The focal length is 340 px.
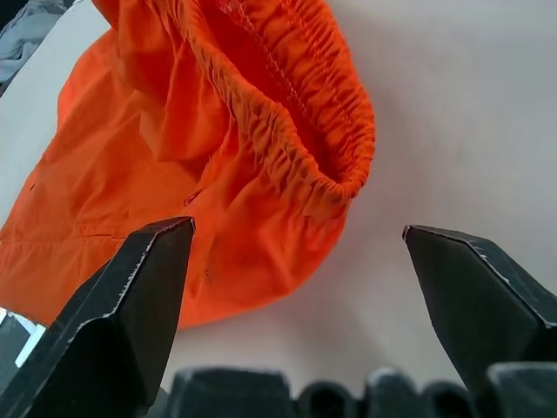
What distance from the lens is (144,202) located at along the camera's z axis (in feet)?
0.656

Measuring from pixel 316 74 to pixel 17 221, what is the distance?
256 millimetres

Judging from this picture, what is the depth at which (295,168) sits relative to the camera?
0.350ft

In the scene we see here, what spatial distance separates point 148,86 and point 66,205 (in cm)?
11.0

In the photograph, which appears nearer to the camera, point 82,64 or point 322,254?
point 322,254

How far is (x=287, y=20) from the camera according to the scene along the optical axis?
0.450ft

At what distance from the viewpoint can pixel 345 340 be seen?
0.122 metres

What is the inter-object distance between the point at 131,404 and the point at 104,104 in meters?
0.239

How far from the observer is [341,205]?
0.108 metres

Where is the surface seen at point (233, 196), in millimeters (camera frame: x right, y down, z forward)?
(-16, -5, 136)

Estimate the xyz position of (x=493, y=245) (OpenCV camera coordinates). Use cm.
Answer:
(4.7, 0.8, 7.3)

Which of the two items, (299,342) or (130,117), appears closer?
(299,342)

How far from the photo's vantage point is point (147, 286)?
0.065m

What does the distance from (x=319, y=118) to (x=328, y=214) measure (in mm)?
46

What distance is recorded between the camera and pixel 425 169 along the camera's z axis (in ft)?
0.444

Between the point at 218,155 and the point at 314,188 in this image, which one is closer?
the point at 314,188

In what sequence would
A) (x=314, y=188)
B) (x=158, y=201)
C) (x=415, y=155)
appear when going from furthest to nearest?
1. (x=158, y=201)
2. (x=415, y=155)
3. (x=314, y=188)

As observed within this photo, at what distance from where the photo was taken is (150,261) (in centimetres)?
6.8

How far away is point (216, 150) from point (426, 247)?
0.392 ft

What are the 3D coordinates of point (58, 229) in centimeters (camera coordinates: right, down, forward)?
(-14.9, 1.5, 23.5)

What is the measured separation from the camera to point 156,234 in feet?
0.246

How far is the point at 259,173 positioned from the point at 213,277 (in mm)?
47

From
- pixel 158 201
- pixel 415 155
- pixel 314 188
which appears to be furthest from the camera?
pixel 158 201
